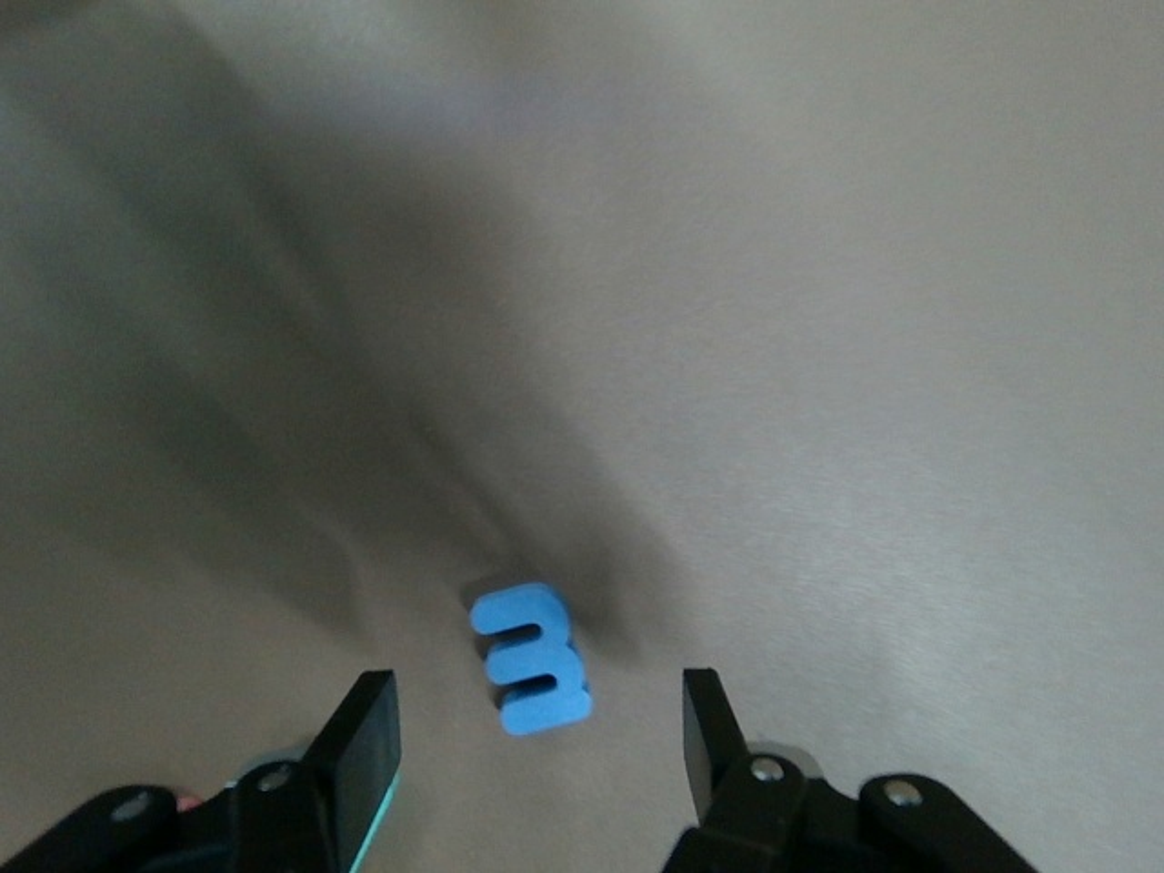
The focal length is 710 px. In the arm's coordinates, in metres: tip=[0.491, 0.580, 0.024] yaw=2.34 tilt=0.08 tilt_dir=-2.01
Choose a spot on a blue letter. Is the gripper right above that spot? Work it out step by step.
Blue letter: at (533, 659)
Going straight down, the gripper lands at: (545, 666)
Gap right in the picture ≈ -0.004 m
Gap up in the picture ≈ 0.002 m
Picture right, in the arm's axes = (cos(yaw), sin(yaw)) = (cos(2.34), sin(2.34)) = (-0.696, 0.718)
Picture up, in the arm's axes = (-sin(yaw), cos(yaw)) = (-0.718, -0.696)
Move = gap right · picture right + gap up · picture up = -0.004 · (-0.696, 0.718) + 0.002 · (-0.718, -0.696) = (0.001, -0.004) m
New position = tip + move = (0.491, 0.580) + (0.001, -0.004) = (0.492, 0.576) m
Length of the move = √(0.001² + (-0.004)²) = 0.004 m
Lined up (within 0.02 m)? 0.004 < 0.02, so yes
